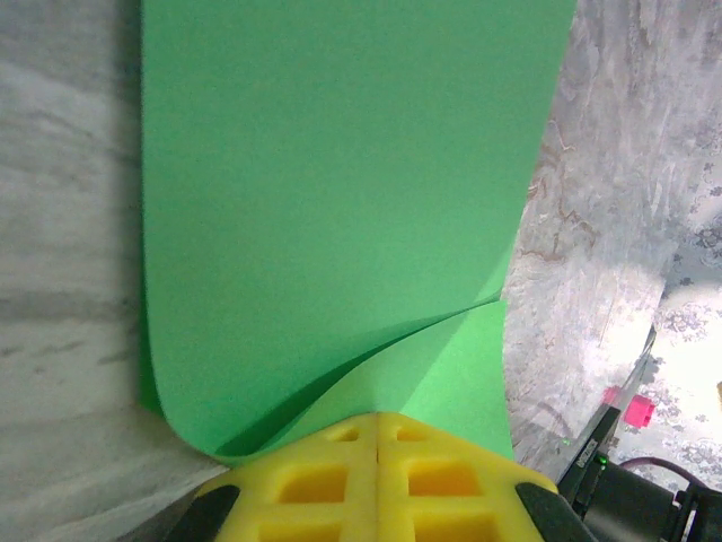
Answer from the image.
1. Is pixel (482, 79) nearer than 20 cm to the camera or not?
yes
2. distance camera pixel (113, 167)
4.3 cm
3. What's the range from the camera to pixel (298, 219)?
6.4 cm
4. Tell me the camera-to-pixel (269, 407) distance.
7.0 cm
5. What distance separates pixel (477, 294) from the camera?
11.2 cm
